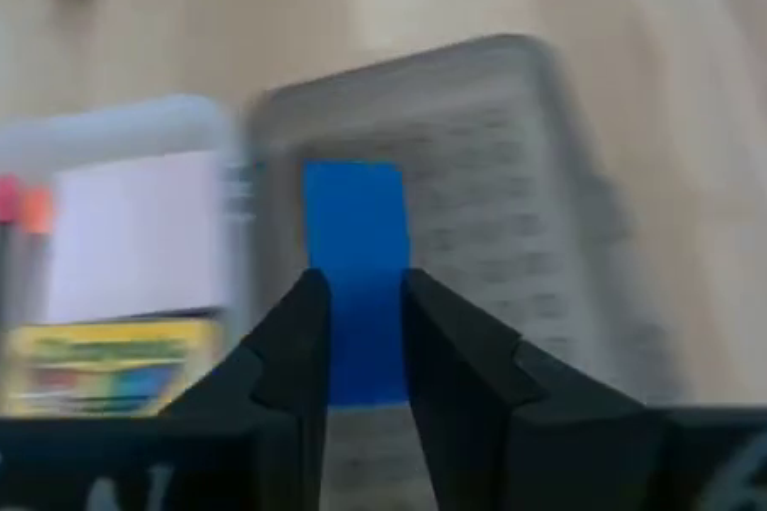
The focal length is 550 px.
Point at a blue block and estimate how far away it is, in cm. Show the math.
Position in the image: (357, 216)
Endpoints: (348, 163), (376, 402)
Span in pixels = √((376 - 348)² + (402 - 163)²) = 241 px
Actual span ≈ 4.6 cm
Distance from the camera = focal length × actual span / span in pixels = 550 × 4.6 / 241 = 10.5 cm
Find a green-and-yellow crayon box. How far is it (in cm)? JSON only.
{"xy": [104, 369], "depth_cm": 20.1}
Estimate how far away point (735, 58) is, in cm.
26.0
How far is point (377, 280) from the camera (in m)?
0.10
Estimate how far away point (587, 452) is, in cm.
4.4
